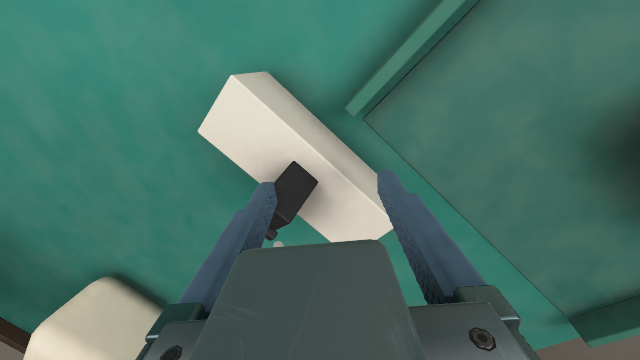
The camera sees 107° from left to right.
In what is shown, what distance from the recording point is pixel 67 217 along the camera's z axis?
1.309ft

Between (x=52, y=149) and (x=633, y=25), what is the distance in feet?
2.071

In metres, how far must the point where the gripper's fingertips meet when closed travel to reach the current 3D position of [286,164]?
0.048

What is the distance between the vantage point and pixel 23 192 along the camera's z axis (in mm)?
391

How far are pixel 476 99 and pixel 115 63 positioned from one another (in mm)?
373

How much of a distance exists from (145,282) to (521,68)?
2.008 ft

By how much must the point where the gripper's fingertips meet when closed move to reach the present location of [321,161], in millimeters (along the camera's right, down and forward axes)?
(-3, -20, 25)

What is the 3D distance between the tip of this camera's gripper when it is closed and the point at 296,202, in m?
0.030

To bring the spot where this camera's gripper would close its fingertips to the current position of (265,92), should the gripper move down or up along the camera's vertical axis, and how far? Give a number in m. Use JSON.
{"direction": "up", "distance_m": 0.077}

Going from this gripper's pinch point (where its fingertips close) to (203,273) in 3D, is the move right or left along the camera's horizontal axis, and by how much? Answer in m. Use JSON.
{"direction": "left", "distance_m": 0.048}

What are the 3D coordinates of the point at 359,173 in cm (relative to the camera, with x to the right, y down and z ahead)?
(3.7, -0.6, 22.5)

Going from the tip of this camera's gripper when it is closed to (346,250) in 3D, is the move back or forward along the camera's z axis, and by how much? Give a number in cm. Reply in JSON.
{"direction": "back", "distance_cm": 12.2}

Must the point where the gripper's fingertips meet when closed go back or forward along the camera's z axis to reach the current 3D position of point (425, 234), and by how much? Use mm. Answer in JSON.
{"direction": "back", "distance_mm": 72}

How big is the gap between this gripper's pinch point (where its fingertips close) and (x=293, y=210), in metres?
0.033

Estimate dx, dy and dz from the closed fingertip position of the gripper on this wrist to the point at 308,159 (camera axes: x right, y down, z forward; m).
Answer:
(-0.013, -0.021, 0.026)

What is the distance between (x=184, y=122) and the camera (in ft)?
0.924

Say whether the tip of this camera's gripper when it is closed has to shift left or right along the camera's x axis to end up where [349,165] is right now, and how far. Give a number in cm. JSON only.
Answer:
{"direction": "right", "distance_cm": 2.3}

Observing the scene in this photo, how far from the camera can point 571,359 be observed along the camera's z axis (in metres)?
1.134

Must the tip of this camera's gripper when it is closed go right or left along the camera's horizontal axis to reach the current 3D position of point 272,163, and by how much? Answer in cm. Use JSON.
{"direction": "left", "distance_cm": 4.4}

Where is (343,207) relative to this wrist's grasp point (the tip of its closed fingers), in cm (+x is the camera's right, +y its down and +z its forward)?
(1.6, 1.9, 4.0)
